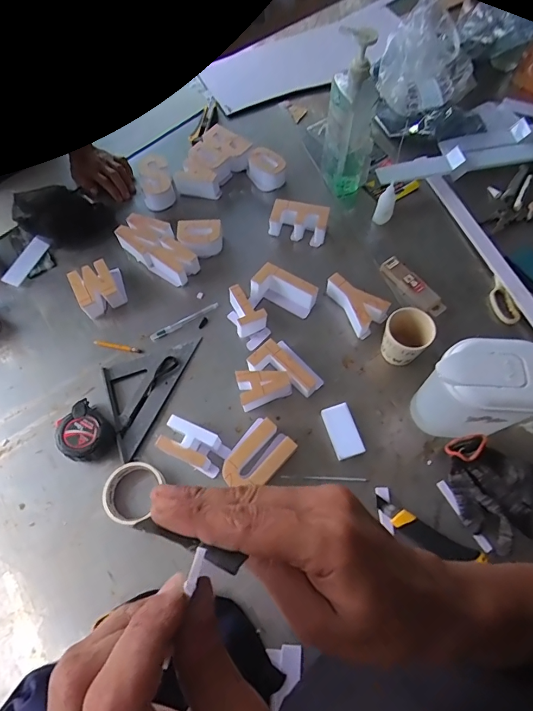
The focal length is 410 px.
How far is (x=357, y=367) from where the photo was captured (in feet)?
2.360

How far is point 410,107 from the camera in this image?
1.021 meters

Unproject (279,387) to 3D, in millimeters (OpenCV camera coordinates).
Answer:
(22, 52, 668)

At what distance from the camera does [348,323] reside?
765 mm

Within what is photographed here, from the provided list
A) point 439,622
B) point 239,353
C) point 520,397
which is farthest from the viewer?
point 239,353

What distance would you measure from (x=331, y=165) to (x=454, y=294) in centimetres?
37.2

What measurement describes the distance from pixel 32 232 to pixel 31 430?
431mm

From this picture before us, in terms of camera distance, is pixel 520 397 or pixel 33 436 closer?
pixel 520 397

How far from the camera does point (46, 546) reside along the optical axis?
0.619 metres

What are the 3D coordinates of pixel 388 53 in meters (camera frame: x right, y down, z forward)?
(0.304, -0.750, 1.017)

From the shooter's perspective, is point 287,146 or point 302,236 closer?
point 302,236

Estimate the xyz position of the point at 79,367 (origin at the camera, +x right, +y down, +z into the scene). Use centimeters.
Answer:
(-33.7, 2.2, 74.0)

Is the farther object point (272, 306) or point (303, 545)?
point (272, 306)

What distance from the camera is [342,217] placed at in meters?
0.891

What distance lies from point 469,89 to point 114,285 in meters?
1.042

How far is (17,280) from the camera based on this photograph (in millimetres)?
821

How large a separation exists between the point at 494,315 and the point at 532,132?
0.534m

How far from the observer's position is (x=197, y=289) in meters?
0.806

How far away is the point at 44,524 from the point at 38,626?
135mm

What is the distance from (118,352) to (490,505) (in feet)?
2.153

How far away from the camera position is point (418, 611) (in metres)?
0.209

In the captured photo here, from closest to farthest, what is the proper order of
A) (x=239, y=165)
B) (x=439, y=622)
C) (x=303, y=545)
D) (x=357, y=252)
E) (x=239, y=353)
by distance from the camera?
(x=303, y=545), (x=439, y=622), (x=239, y=353), (x=357, y=252), (x=239, y=165)

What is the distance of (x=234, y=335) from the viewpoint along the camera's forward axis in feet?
2.497
